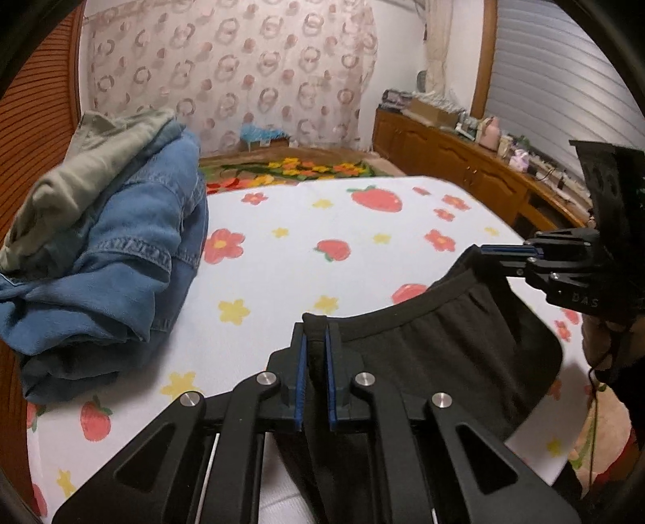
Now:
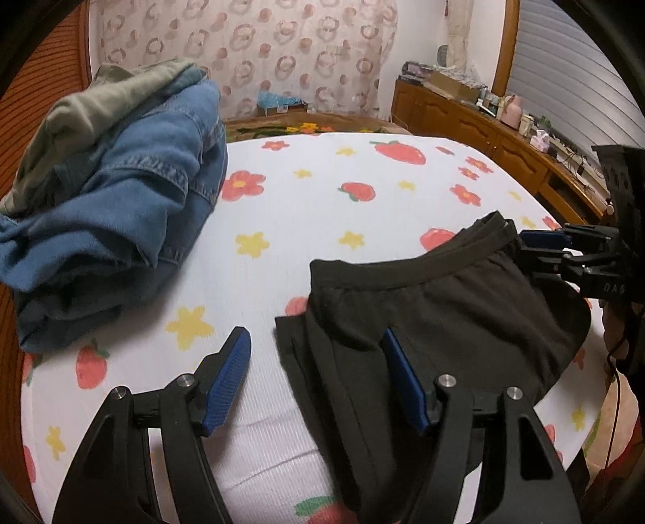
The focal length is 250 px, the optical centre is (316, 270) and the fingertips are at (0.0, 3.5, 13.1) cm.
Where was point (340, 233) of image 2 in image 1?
[315, 298]
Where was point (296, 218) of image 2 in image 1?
[274, 283]
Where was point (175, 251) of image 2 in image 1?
[164, 320]
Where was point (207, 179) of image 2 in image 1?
[189, 244]
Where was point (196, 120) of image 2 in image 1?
[175, 190]
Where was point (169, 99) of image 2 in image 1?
[150, 161]
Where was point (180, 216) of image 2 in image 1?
[166, 288]
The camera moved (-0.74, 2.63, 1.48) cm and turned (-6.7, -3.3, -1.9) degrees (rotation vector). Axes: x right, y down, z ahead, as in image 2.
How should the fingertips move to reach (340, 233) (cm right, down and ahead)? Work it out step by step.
Match in image 1: (315, 298)
Lens distortion: small
With the camera's turn undone = (315, 298) rotated by (6.7, 3.3, 1.9) degrees = (329, 269)
Shift in y = 269 - 233 = 36 px
Pixels from centre = 269 - 270 = -1 px
Depth = (focal length · move down - pixels from centre · move ahead) / shift = (250 · 2.63 - (-1) · 1.48) / 36 = (657.5 - (-1.48)) / 36 = 658.98 / 36 = 18.3 cm
Right of the camera = (x - centre x) · depth / focal length = (340 - 316) · 18.3 / 250 = 1.8 cm
Down from the camera = (y - centre y) · depth / focal length = (233 - 270) · 18.3 / 250 = -2.7 cm
Offset = (right, down, depth) - fingertips = (1.8, -2.7, 18.3) - (0.0, 3.5, 13.1) = (1.8, -6.2, 5.2) cm
Between the fingers? no
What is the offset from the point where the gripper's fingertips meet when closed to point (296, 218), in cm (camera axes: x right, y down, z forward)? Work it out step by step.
Match in image 1: (274, 283)
Lens distortion: small
With the camera's turn undone = (274, 283) rotated by (6.7, 3.3, 1.9) degrees = (289, 253)
Shift in y = 253 - 218 = 35 px
Pixels from centre = 253 - 270 = -17 px
Depth = (focal length · move down - pixels from centre · move ahead) / shift = (250 · 2.63 - (-17) · 1.48) / 35 = (657.5 - (-25.16)) / 35 = 682.66 / 35 = 19.5 cm
Right of the camera = (x - centre x) · depth / focal length = (296 - 316) · 19.5 / 250 = -1.6 cm
Down from the camera = (y - centre y) · depth / focal length = (218 - 270) · 19.5 / 250 = -4.1 cm
Offset = (right, down, depth) - fingertips = (-1.6, -4.1, 19.5) - (0.0, 3.5, 13.1) = (-1.6, -7.6, 6.4) cm
Between the fingers? no
